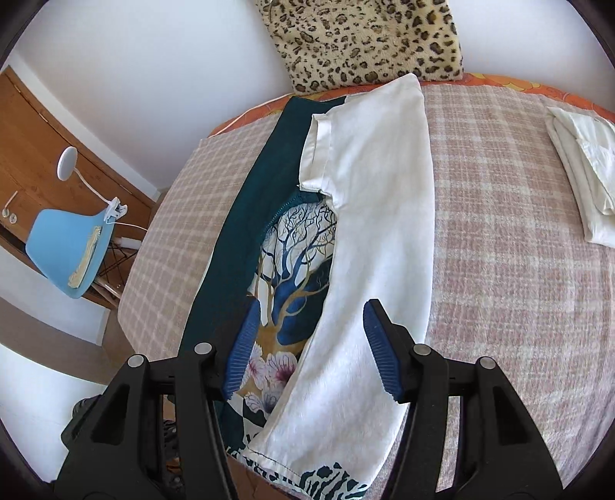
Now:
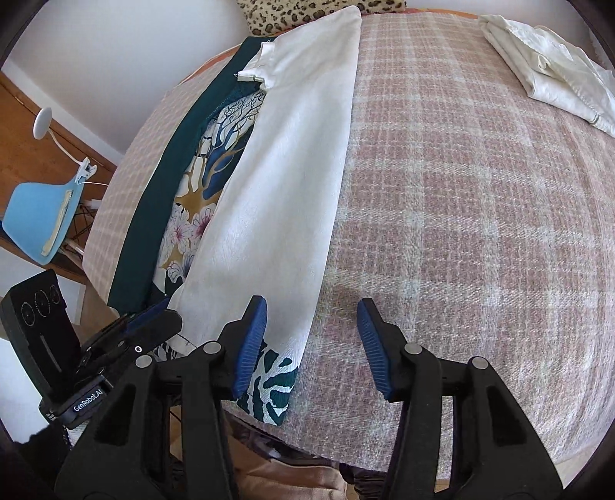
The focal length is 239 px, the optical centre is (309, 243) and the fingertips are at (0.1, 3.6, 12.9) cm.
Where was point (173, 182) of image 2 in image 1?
[234, 297]
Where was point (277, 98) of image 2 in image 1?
[353, 235]
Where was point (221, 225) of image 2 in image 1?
[309, 390]
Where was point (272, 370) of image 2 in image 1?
[352, 490]
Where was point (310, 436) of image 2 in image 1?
out of view
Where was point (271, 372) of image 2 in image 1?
[351, 491]
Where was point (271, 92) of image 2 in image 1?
[342, 220]
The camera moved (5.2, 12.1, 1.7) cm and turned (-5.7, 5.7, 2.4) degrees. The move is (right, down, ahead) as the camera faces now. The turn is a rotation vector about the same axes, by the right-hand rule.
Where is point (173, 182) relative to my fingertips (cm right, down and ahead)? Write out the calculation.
Match in image 1: (234, 297)
Lens distortion: too large to triangulate
Estimated depth ≈ 25.2 cm
Right of the camera ≈ -16.8 cm
Down from the camera ≈ -7.6 cm
Offset = (right, down, depth) − fingertips = (-16.8, -7.6, 25.2) − (0.1, 3.6, 12.9) = (-16.9, -11.2, 12.3) cm
If I closed now, would that point be between the fingertips? no
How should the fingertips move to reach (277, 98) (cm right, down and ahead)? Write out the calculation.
Match in image 1: (353, 235)
Lens distortion: too large to triangulate
Estimated depth ≈ 22.3 cm
Right of the camera ≈ -3.5 cm
Down from the camera ≈ -15.8 cm
Offset = (right, down, depth) − fingertips = (-3.5, -15.8, 22.3) − (0.1, 3.6, 12.9) = (-3.6, -19.4, 9.4) cm
If I closed now, would that point be between the fingertips? no
